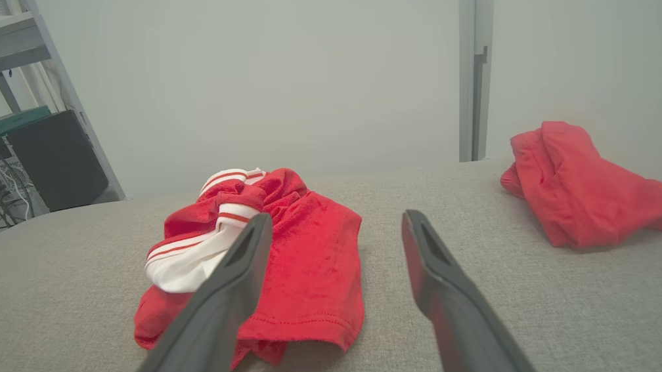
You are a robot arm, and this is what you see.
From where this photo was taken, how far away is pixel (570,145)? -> Roughly 13.4 inches from the viewpoint.
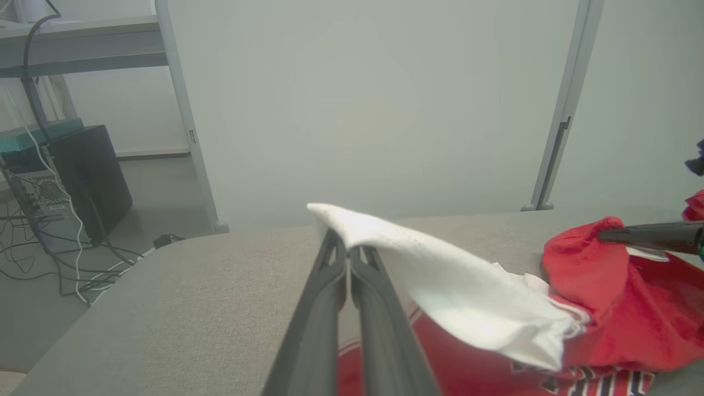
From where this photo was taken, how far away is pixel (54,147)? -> Roughly 38.4 inches from the viewpoint.
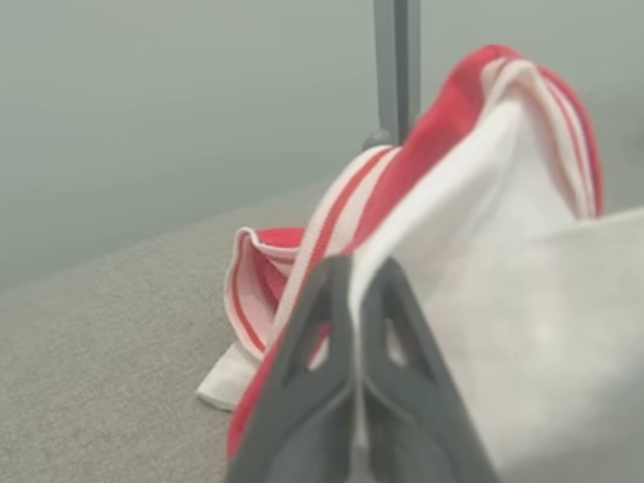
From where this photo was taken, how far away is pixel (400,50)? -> Roughly 31.5 inches from the viewpoint.
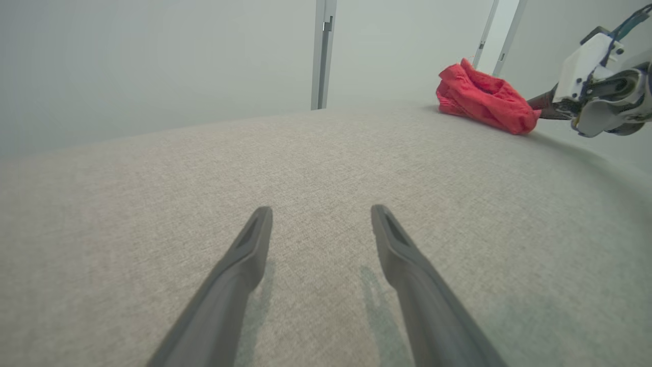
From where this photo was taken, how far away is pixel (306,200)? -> Roughly 6.3 inches from the viewpoint.
